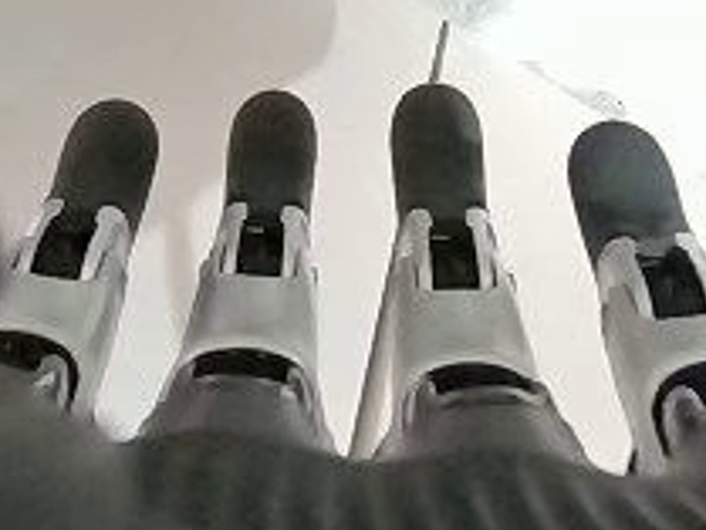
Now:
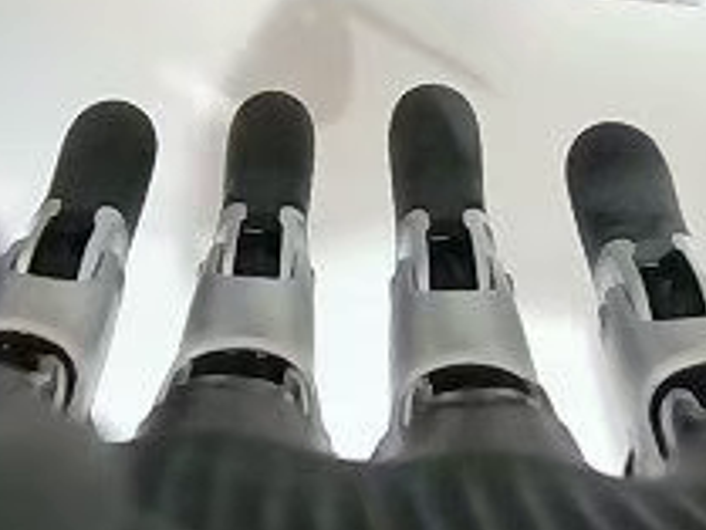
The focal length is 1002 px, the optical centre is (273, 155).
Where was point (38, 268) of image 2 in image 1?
on the gripper
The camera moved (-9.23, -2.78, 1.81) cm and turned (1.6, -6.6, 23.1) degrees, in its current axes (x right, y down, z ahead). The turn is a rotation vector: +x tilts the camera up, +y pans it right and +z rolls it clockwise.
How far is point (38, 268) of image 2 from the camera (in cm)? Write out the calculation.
In image 1: it moves with the camera, so can't triangulate
Depth by eye ~ 10.5 cm
